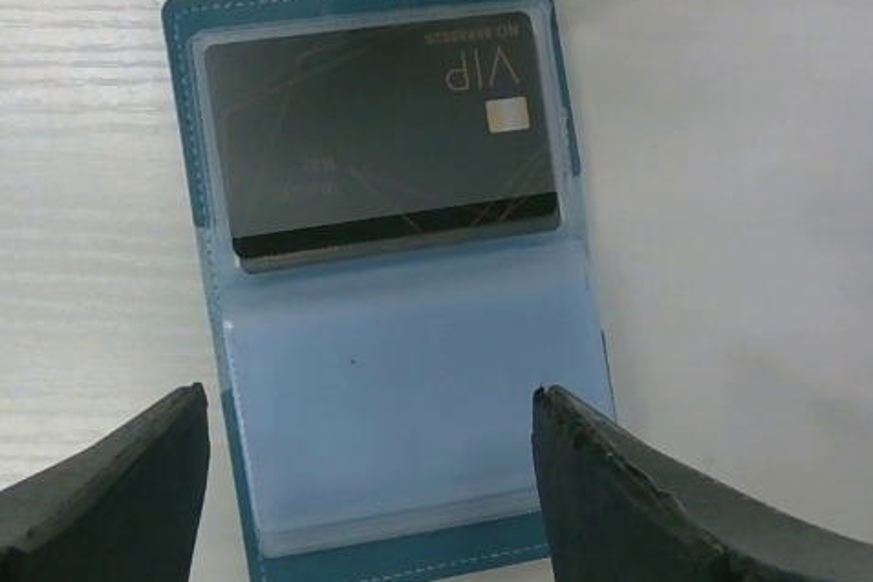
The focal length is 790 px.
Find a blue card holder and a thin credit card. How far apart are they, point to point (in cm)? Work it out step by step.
Blue card holder: pixel (388, 346), depth ≈ 19.8 cm
Thin credit card: pixel (383, 134), depth ≈ 20.0 cm
Offset in the image plane ≈ 5.4 cm
Depth offset = 20.0 - 19.8 = 0.2 cm
Straight-line distance = √(offset in the image plane² + depth offset²) = √(5.4² + 0.2²) = 5.4 cm
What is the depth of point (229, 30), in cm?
19.8
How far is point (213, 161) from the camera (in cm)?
19.5
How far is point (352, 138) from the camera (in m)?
0.20
